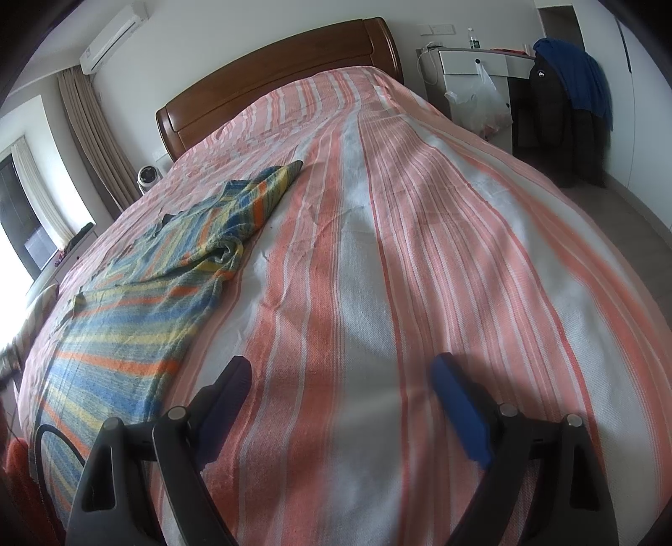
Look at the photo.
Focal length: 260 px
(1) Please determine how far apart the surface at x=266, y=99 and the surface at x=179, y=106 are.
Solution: about 825 mm
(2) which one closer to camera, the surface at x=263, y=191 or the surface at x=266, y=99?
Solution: the surface at x=263, y=191
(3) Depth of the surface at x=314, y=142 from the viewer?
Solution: about 358 mm
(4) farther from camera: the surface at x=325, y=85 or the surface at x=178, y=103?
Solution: the surface at x=178, y=103
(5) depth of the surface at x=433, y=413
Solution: about 81 mm
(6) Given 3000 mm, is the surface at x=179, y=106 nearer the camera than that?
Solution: yes
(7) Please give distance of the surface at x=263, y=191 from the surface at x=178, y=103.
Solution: about 1951 mm
